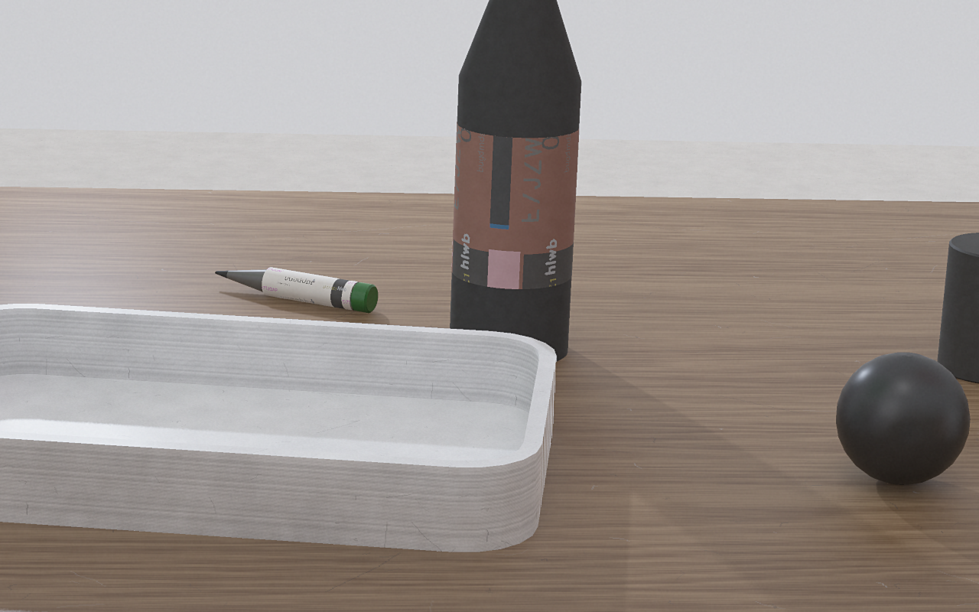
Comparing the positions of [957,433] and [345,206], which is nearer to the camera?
[957,433]

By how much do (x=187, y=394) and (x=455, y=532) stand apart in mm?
210

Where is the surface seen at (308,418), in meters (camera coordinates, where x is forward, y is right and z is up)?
(1.005, -0.081, -0.050)

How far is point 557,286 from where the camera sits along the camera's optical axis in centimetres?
109.6

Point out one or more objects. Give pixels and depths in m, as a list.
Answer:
- marker (308, 288): 1.180 m

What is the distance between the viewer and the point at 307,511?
87.1cm

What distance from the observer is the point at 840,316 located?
3.948ft

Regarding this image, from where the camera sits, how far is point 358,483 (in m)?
0.866

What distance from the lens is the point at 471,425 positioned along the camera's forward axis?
39.51 inches

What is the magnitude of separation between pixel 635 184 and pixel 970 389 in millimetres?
4248

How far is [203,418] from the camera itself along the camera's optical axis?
100.0cm

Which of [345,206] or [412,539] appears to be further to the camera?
[345,206]

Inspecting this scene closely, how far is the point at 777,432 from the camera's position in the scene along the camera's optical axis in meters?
1.020

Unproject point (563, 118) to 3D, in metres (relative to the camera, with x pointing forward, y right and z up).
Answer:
(1.070, 0.035, 0.090)

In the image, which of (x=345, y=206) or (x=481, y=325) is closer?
(x=481, y=325)

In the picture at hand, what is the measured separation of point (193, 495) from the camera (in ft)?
2.865

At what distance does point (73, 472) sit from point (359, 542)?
0.380 ft

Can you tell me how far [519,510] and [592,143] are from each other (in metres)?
4.902
